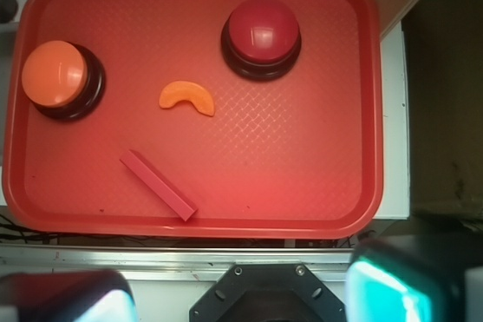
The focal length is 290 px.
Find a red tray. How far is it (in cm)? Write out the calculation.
Position in the image: (327, 187)
Edge pixels: (8, 105), (381, 105)
Size in pixels = 381 - 8 = 373 px
Physical size: about 41.8 cm
Distance from the camera = focal length * physical size / size in pixels = 290 * 41.8 / 373 = 32.5 cm
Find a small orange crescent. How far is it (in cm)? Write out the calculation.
Position in the image: (187, 97)
Edge pixels: (160, 92), (214, 101)
Size in pixels = sqrt((214 - 160)^2 + (101 - 92)^2) = 55 px
Physical size: about 6.0 cm
Distance from the camera = focal length * physical size / size in pixels = 290 * 6.0 / 55 = 31.6 cm
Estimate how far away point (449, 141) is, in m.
0.322
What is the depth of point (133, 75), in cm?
31.9
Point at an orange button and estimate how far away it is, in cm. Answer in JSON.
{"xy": [59, 77], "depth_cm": 29.0}
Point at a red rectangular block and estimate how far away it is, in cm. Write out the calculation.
Position in the image: (157, 184)
Edge pixels: (126, 153), (192, 214)
Size in pixels = sqrt((192 - 126)^2 + (214 - 153)^2) = 90 px
Physical size: about 9.5 cm
Distance from the camera = focal length * physical size / size in pixels = 290 * 9.5 / 90 = 30.6 cm
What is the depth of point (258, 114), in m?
0.320
